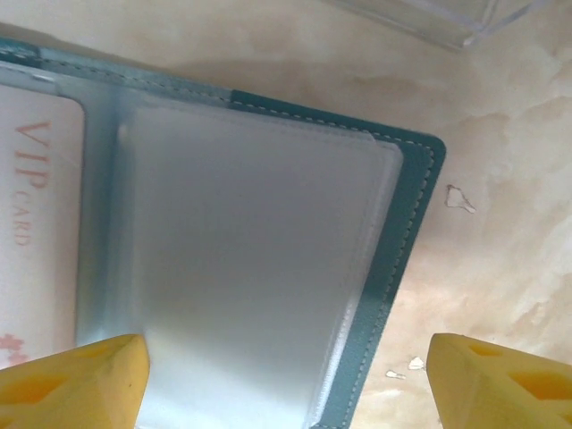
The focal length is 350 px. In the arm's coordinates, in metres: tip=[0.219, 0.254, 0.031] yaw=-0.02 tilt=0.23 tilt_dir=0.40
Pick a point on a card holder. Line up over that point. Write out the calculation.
Card holder: pixel (393, 223)
Spot straight below the gripper: (280, 327)
Offset right in the picture ≈ 0.034 m
Offset up in the picture ≈ 0.029 m
Picture right, in the arm's axes = (cos(yaw), sin(yaw)) = (cos(-0.02), sin(-0.02)) = (1.000, -0.020)
Picture up, in the arm's axes = (-sin(yaw), cos(yaw)) = (0.020, 1.000)
Move = offset right * picture right + offset up * picture up = 0.034 * (1.000, -0.020) + 0.029 * (0.020, 1.000) = (0.035, 0.028) m
Target = tip + move = (0.219, 0.254) + (0.035, 0.028) = (0.254, 0.282) m
Length of the move = sqrt(0.035^2 + 0.028^2) = 0.045 m
Lined up to begin with (within 0.02 m)? 0.045 >= 0.02, so no
